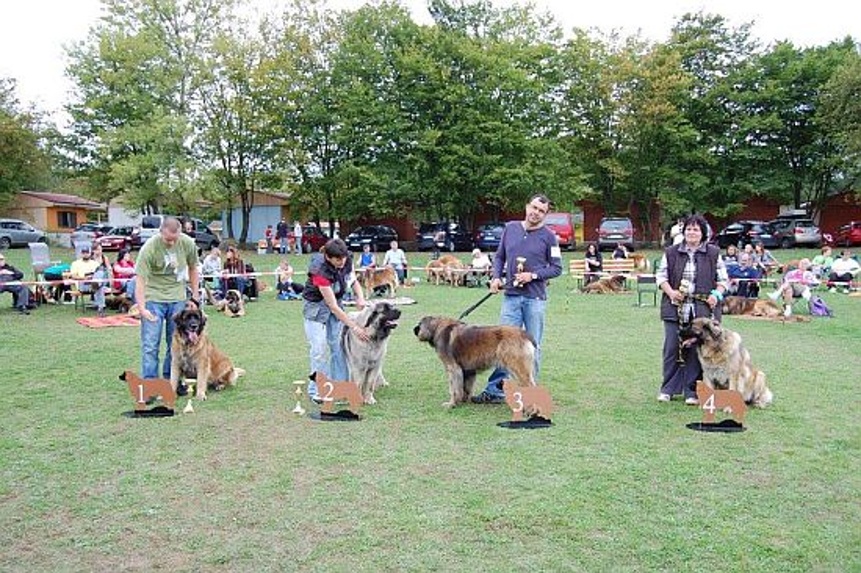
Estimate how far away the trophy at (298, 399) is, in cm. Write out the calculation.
Edge pixels: (298, 379), (298, 415)
Physical size ≈ 30.8 cm
Size in the image = 415 − 379 = 36 px
Focal length ≈ 720 px
Distance from the camera = focal length × physical size / size in the image = 720 × 30.8 / 36 = 616.0 cm
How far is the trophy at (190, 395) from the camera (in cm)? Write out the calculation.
Edge pixels: (189, 378), (188, 413)
Physical size ≈ 33.3 cm
Size in the image = √((189 − 188)² + (413 − 378)²) = 35 px
Distance from the camera = focal length × physical size / size in the image = 720 × 33.3 / 35 = 685.0 cm
